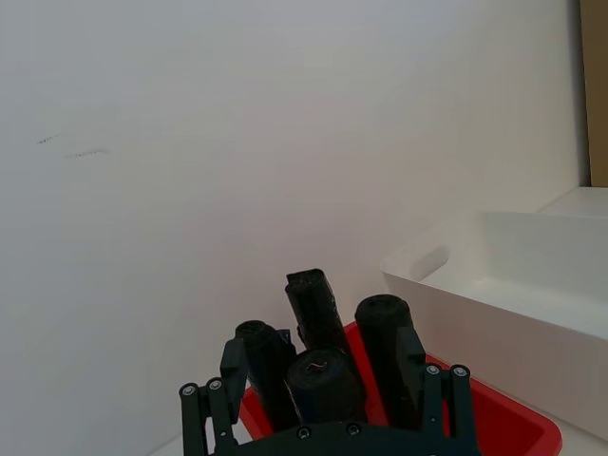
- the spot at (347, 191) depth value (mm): 535
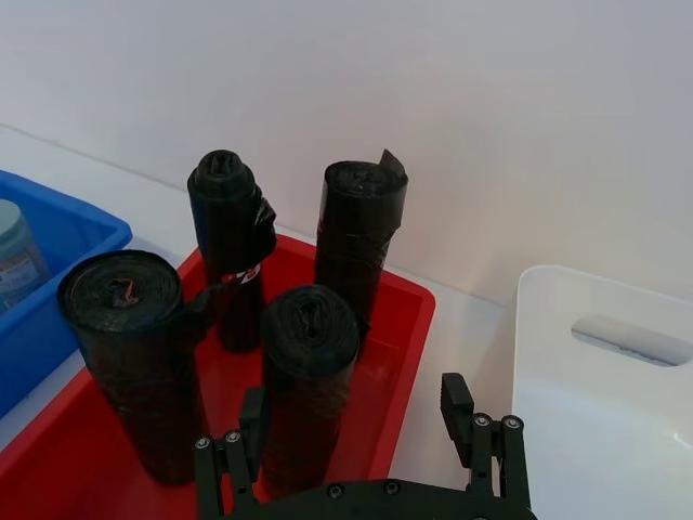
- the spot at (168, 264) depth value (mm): 179
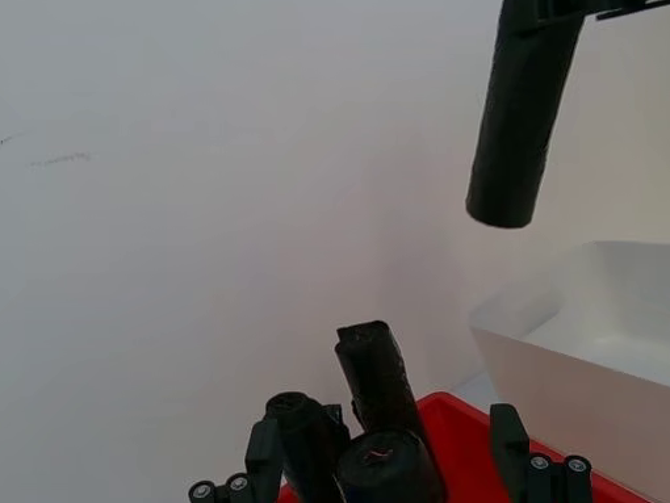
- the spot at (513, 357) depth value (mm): 416
